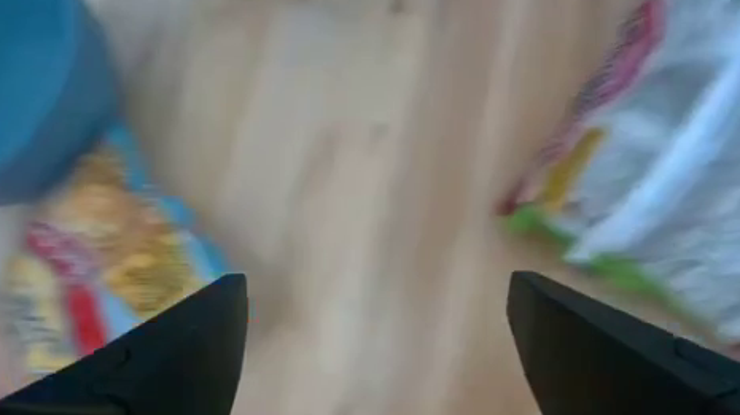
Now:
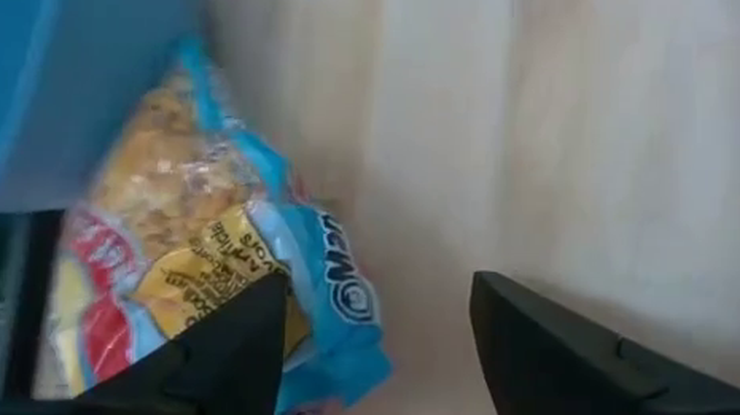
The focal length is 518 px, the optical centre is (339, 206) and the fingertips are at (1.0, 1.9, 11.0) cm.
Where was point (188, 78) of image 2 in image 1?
[119, 153]
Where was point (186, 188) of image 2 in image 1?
[130, 222]
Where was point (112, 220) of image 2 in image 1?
[69, 234]
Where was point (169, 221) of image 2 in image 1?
[117, 246]
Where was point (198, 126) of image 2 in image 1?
[131, 185]
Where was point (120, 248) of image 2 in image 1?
[79, 252]
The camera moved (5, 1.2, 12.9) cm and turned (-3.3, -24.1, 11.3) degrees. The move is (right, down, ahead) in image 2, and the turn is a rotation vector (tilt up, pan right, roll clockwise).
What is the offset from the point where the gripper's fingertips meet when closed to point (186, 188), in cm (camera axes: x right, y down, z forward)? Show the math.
Same point in image 1: (130, 222)
Lens distortion: small
Without the rotation = (130, 222) rotated by (3.3, 24.1, -11.3) degrees = (361, 209)
Parallax in x = 361 − 186 = 175 px
Pixels from centre = 361 − 339 = 22 px
Depth = (focal length × move right − pixels from centre × move ahead) ÷ parallax = (518 × 5 − 22 × 12.9) ÷ 175 = (2590 − 283.8) ÷ 175 = 2306.2 ÷ 175 = 13.2 cm
Right of the camera = (x − centre x) × depth ÷ focal length = (186 − 339) × 13.2 ÷ 518 = -3.9 cm
Down from the camera = (y − centre y) × depth ÷ focal length = (188 − 206) × 13.2 ÷ 518 = -0.5 cm
From the fingertips = (right, down, depth) − fingertips = (-3.9, -0.5, 13.2) − (1.0, 1.9, 11.0) = (-4.9, -2.4, 2.2) cm
Would closing now pinch that exact spot? no
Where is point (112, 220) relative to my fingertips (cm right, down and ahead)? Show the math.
Same point in image 1: (69, 234)
Lens distortion: small
Without the rotation = (69, 234) rotated by (3.3, 24.1, -11.3) degrees = (314, 229)
Parallax in x = 314 − 112 = 202 px
Pixels from centre = 314 − 339 = -25 px
Depth = (focal length × move right − pixels from centre × move ahead) ÷ parallax = (518 × 5 − (-25) × 12.9) ÷ 202 = (2590 − (-322.5)) ÷ 202 = 2912.5 ÷ 202 = 14.4 cm
Right of the camera = (x − centre x) × depth ÷ focal length = (112 − 339) × 14.4 ÷ 518 = -6.3 cm
Down from the camera = (y − centre y) × depth ÷ focal length = (220 − 206) × 14.4 ÷ 518 = 0.4 cm
From the fingertips = (right, down, depth) − fingertips = (-6.3, 0.4, 14.4) − (1.0, 1.9, 11.0) = (-7.3, -1.5, 3.4) cm
Would closing now pinch that exact spot? no
